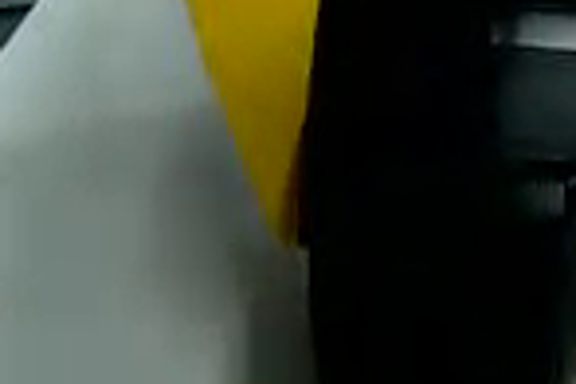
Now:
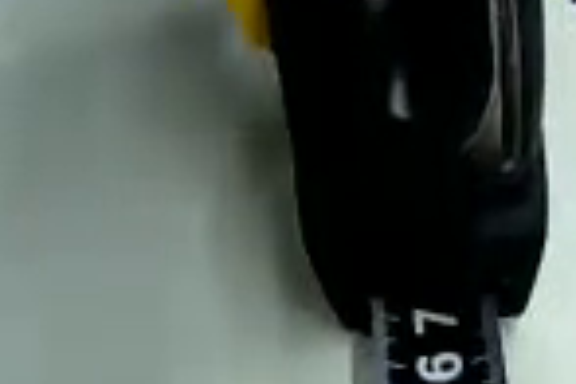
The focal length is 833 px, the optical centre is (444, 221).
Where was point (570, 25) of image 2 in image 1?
out of view
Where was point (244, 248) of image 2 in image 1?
out of view
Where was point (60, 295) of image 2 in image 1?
out of view
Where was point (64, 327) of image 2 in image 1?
out of view
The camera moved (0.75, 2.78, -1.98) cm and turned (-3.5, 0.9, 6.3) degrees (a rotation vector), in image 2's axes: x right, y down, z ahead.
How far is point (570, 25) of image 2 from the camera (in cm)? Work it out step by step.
Same point in image 1: out of view, so can't triangulate
Depth ≈ 22.5 cm
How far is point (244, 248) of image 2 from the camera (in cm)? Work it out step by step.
Same point in image 1: out of view, so can't triangulate
Depth ≈ 17.6 cm
